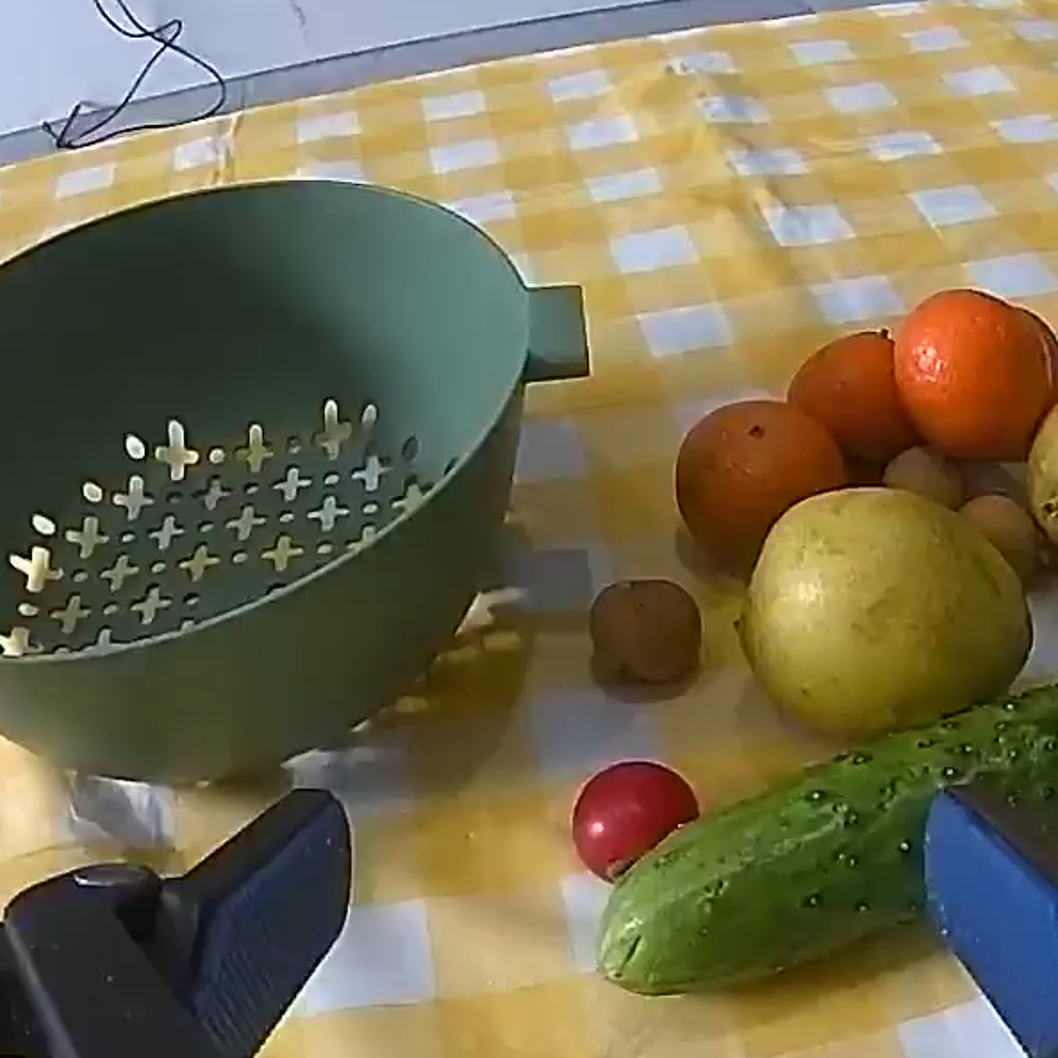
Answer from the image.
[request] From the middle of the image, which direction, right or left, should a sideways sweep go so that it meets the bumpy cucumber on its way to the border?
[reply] right
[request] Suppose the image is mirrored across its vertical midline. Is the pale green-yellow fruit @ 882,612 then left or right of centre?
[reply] left
